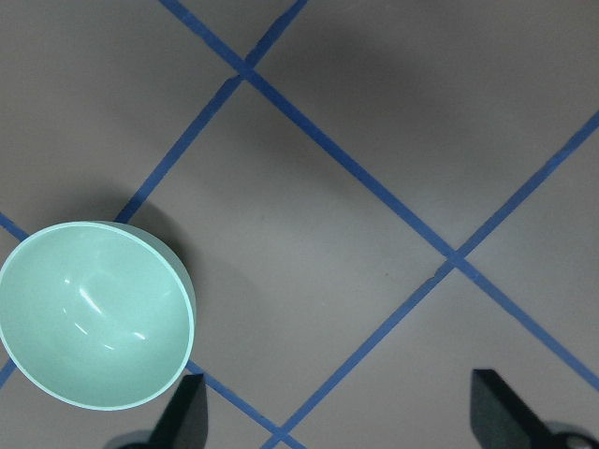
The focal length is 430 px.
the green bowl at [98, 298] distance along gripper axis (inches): 8
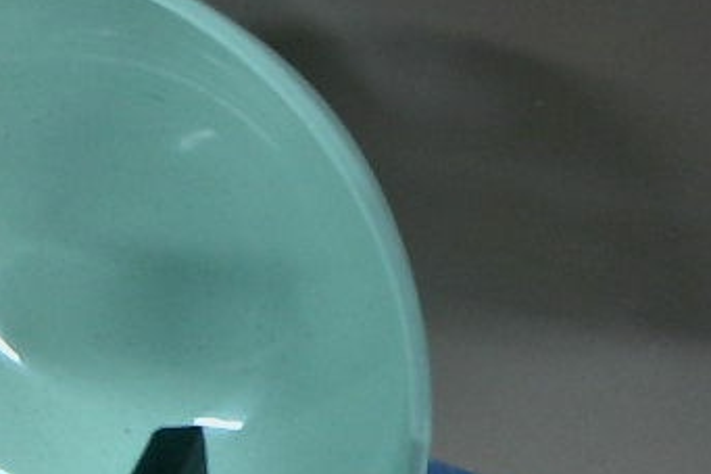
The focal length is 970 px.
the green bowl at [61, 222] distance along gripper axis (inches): 2
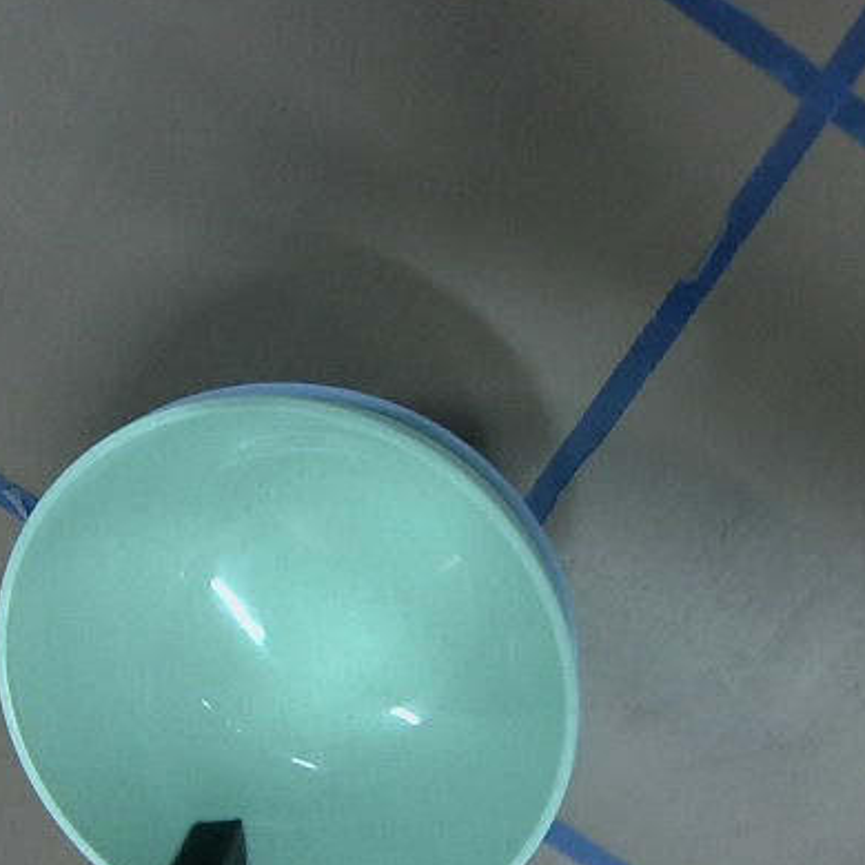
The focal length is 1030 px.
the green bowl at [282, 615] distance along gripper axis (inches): 7
